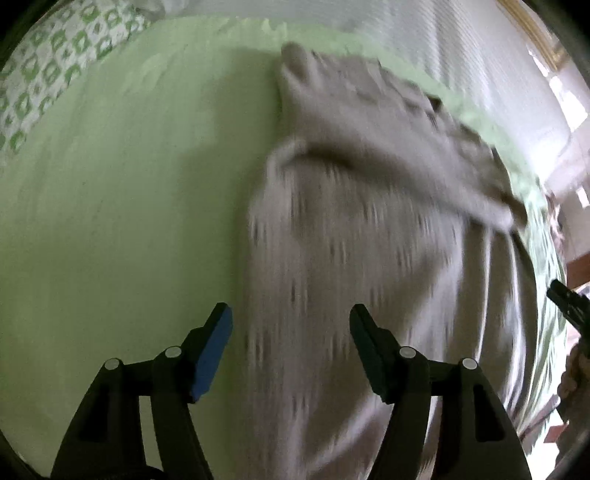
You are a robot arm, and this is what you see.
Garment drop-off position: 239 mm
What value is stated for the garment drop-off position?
The stated garment drop-off position is 239 mm.

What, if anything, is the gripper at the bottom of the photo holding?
The gripper is open and does not appear to be holding anything.

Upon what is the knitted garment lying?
The knitted garment is lying on a light green sheet.

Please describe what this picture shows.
A greyish-beige knitted garment lies on a light green sheet, with the black jaws of a gripper in the foreground and part of another black device at the right edge.

Check whether the surface at x=145, y=366 lies at a greater depth than the beige knitted garment at x=368, y=229. Write 1 for yes and 0 for no.
0

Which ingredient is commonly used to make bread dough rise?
Yeast

Can you tell how far the light green bed sheet at x=129, y=185 is from the camera? In millimetres, please. Tell me briefly.
About 188 mm.

